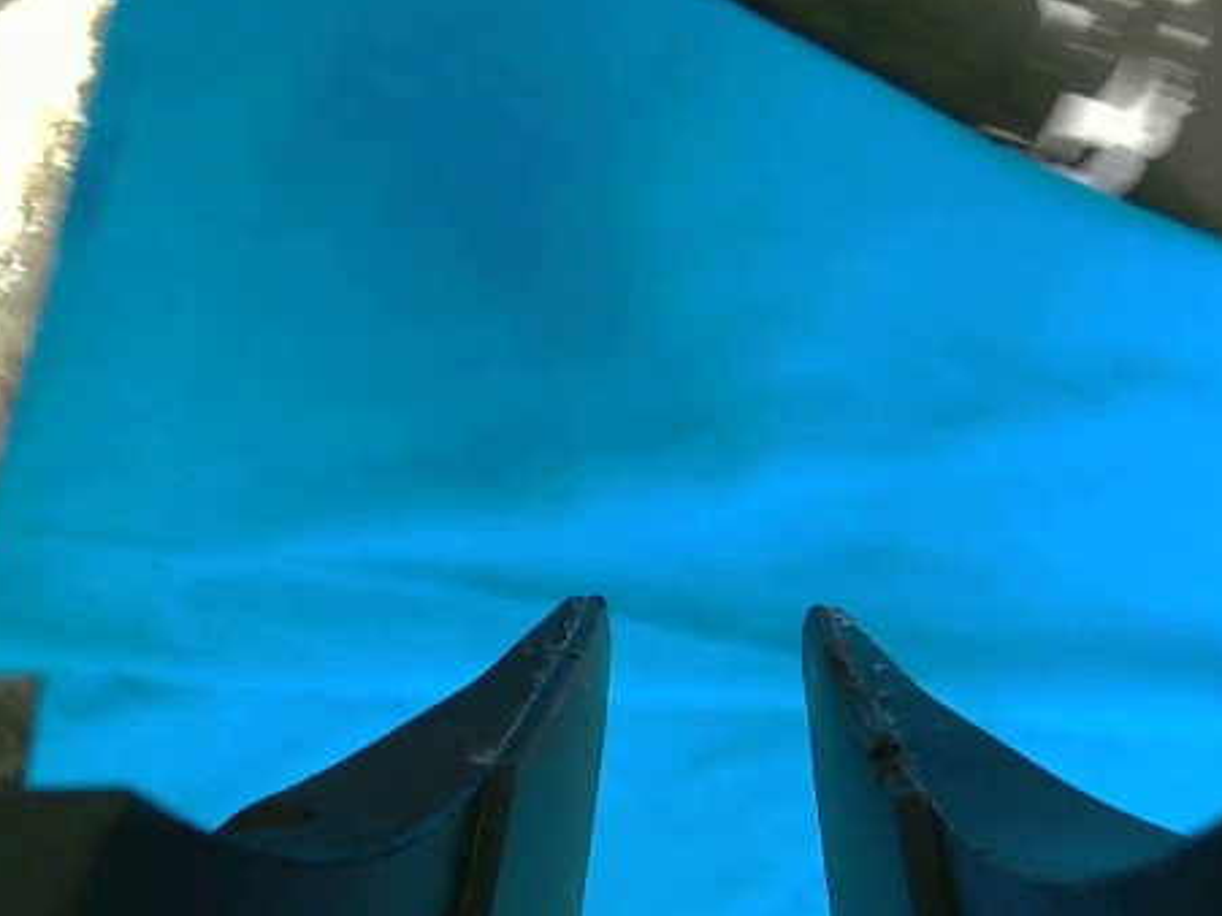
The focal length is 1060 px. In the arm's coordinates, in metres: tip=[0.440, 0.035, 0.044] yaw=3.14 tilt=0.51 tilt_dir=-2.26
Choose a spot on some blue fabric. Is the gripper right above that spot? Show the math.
Blue fabric: at (502, 283)
Spot straight below the gripper: (643, 529)
Offset right in the picture ≈ -0.020 m
Offset up in the picture ≈ 0.044 m
Picture right, in the arm's axes = (cos(yaw), sin(yaw)) = (cos(3.14), sin(3.14)) = (-1.000, 0.002)
Picture up, in the arm's axes = (-sin(yaw), cos(yaw)) = (-0.002, -1.000)
Move = offset right × picture right + offset up × picture up = -0.020 × (-1.000, 0.002) + 0.044 × (-0.002, -1.000) = (0.020, -0.044) m
Goal = tip + move = (0.440, 0.035) + (0.020, -0.044) = (0.460, -0.009) m
Length of the move = √(0.020² + (-0.044)²) = 0.048 m
Lined up (within 0.02 m)? 0.048 ≥ 0.02, so no
